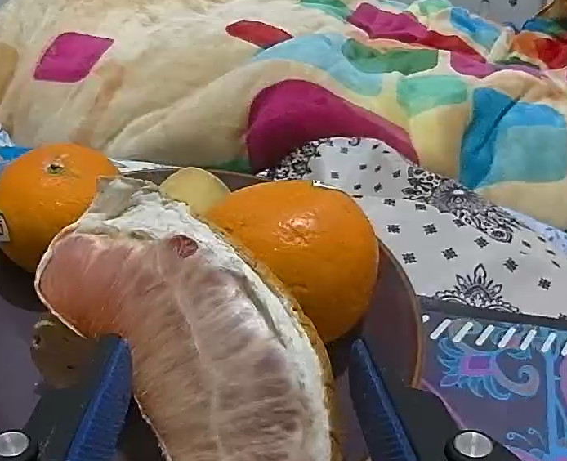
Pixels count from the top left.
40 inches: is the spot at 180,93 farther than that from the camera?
No
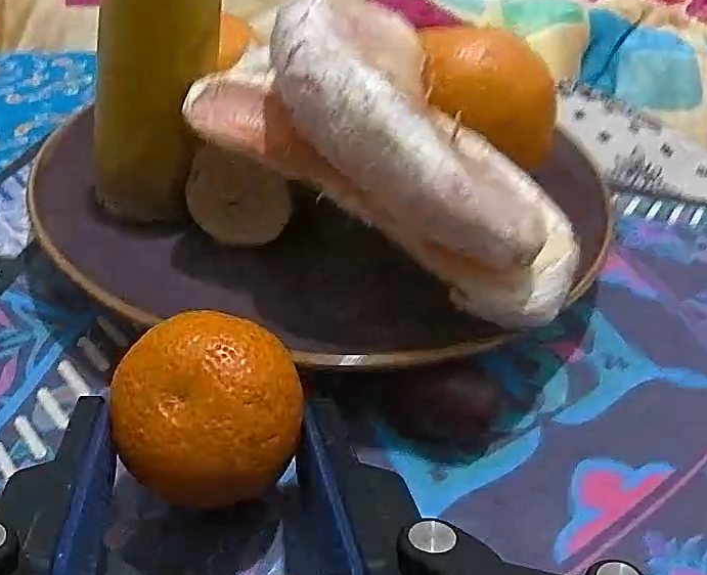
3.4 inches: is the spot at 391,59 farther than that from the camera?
Yes
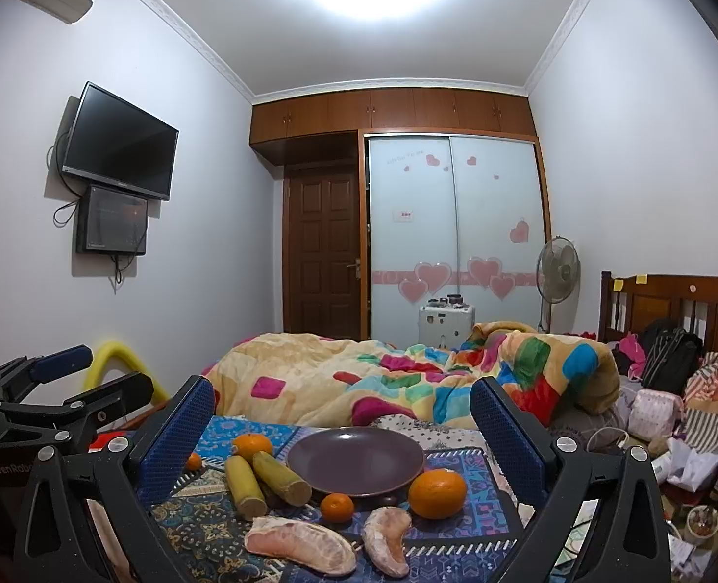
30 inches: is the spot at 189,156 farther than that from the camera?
Yes
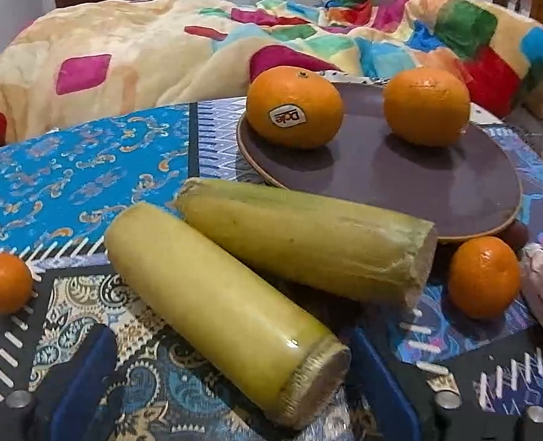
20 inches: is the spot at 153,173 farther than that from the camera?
No
